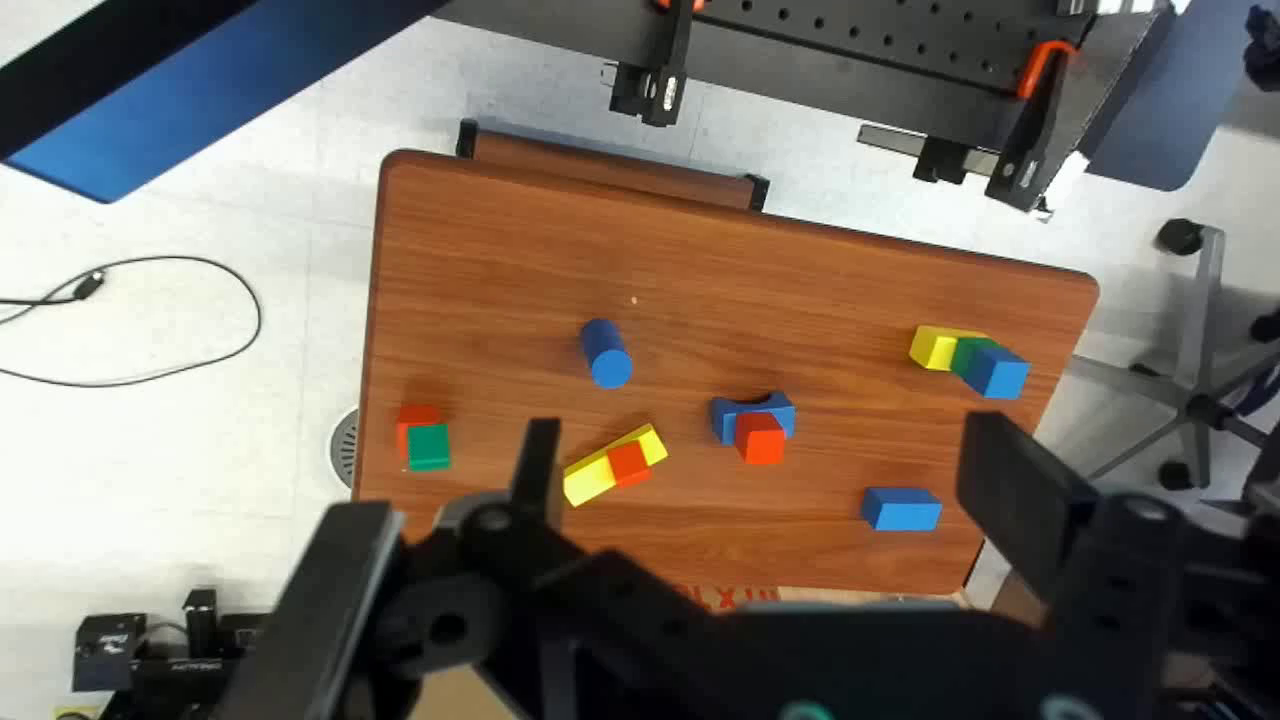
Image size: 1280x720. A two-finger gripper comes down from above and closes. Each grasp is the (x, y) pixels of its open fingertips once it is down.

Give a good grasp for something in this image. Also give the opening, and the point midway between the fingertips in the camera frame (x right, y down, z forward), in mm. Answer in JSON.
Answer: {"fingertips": [[965, 392], [989, 330]], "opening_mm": 55, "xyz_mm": [275, 2, 595]}

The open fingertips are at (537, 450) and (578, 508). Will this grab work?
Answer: No

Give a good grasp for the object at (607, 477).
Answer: [[566, 482], [665, 437]]

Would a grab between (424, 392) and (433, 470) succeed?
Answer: Yes

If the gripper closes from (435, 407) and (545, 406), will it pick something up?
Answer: No

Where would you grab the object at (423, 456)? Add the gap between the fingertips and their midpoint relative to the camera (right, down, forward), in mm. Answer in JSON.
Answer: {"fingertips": [[386, 426], [466, 438]], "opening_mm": 60, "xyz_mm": [-162, 56, 562]}

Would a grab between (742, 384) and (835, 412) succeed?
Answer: No

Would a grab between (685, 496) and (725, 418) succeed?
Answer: No

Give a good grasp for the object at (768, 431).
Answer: [[735, 464], [787, 392]]

